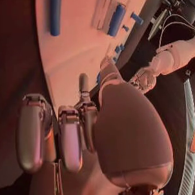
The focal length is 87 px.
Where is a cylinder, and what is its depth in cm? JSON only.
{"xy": [117, 19], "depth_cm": 16.1}
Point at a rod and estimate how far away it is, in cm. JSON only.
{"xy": [53, 10], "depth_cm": 7.2}
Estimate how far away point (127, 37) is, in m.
0.375
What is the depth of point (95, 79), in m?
0.393
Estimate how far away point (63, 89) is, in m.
0.220
